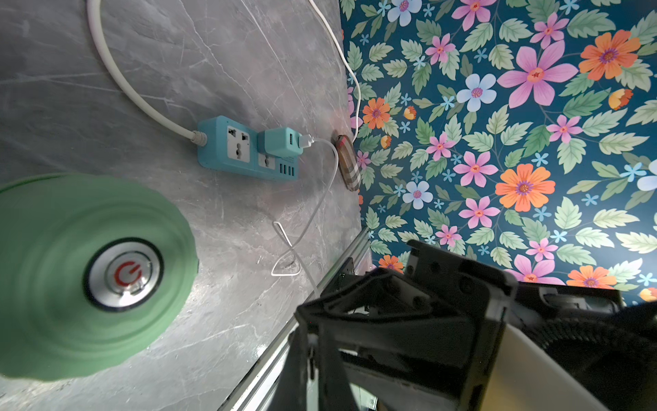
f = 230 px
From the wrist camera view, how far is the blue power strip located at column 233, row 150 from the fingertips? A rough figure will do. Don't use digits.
two hundred eighteen millimetres
